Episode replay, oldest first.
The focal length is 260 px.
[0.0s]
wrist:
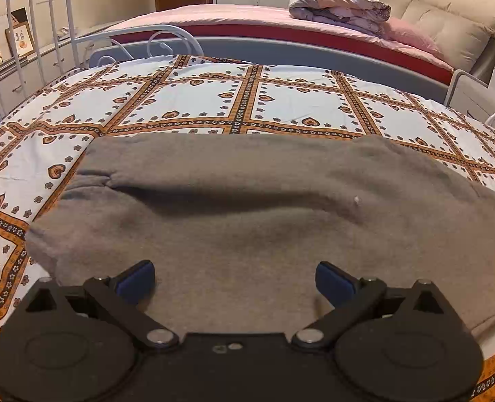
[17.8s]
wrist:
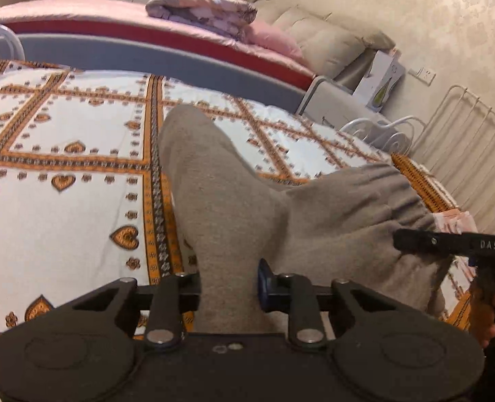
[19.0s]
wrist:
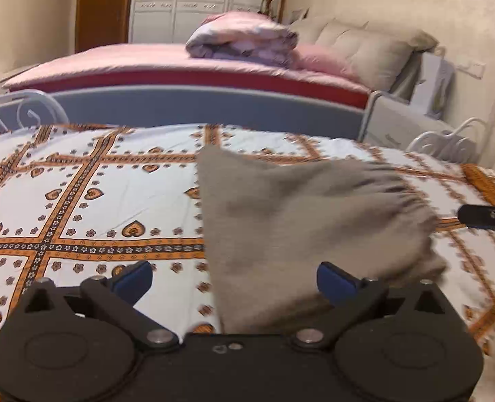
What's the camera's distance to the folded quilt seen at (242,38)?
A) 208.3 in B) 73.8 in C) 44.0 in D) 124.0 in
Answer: C
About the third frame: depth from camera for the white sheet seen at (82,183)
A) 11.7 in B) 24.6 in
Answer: A
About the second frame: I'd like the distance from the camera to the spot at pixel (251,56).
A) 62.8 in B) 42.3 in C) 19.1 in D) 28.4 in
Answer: B
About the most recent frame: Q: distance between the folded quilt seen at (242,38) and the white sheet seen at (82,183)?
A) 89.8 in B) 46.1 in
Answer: B
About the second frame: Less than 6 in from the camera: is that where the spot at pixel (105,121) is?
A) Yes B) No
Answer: B
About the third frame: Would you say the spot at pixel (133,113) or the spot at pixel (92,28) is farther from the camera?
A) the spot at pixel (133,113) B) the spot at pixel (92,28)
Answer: B
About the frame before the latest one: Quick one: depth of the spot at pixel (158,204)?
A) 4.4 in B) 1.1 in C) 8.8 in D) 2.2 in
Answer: C
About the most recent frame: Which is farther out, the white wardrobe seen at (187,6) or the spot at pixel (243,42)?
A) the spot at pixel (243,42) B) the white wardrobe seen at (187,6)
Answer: B
